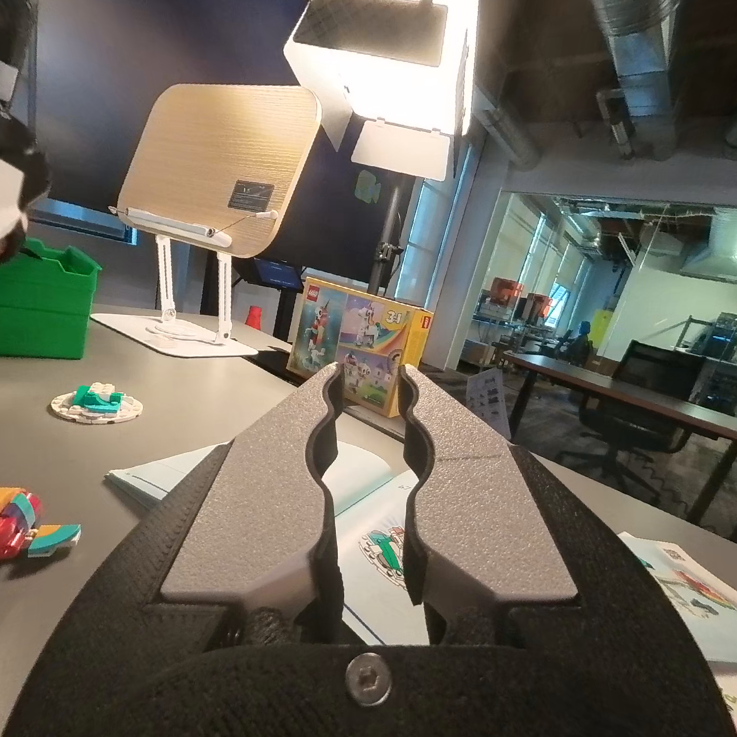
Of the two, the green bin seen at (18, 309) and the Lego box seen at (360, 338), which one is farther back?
The Lego box is further away.
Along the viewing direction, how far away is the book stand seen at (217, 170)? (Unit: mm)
Approximately 599 mm.
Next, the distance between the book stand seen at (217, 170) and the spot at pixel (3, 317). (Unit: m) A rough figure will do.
I get 0.34 m.
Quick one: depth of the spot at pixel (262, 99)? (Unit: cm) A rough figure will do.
Roughly 59 cm from the viewpoint.
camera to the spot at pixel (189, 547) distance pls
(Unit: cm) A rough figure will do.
7 cm or so.
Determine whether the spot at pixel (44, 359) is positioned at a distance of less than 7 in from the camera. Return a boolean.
false
